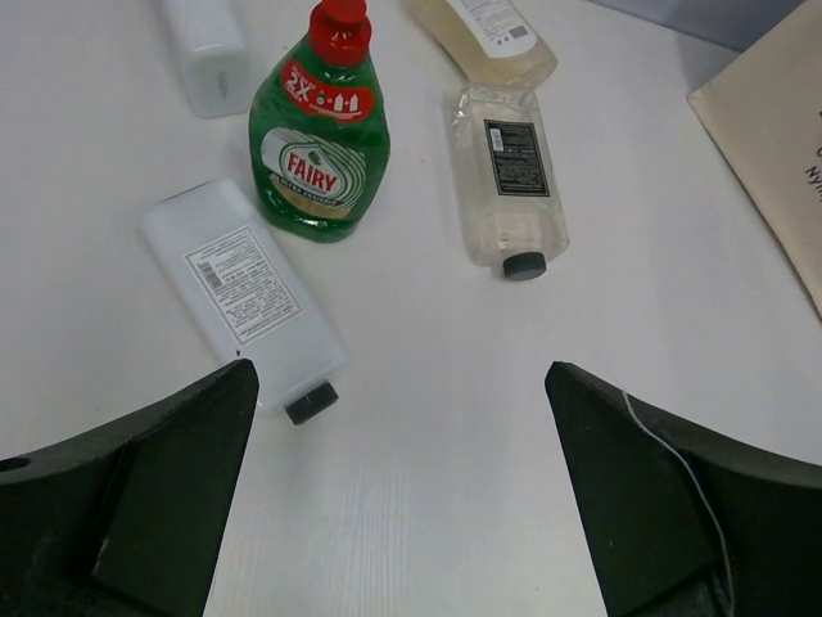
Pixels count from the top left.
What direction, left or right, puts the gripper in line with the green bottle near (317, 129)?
Aligning the TCP with the green bottle near (317, 129) requires a shift to the left.

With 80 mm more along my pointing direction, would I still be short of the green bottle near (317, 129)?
yes

